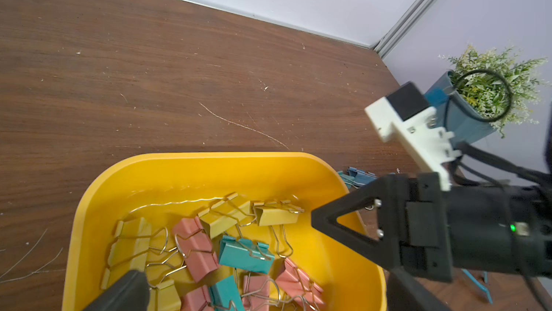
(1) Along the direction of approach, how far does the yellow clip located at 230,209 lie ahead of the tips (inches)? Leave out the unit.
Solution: 5.4
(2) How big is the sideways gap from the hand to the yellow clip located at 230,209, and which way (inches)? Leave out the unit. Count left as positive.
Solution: 1.4
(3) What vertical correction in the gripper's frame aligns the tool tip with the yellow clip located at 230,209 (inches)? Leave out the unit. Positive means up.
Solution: -3.9
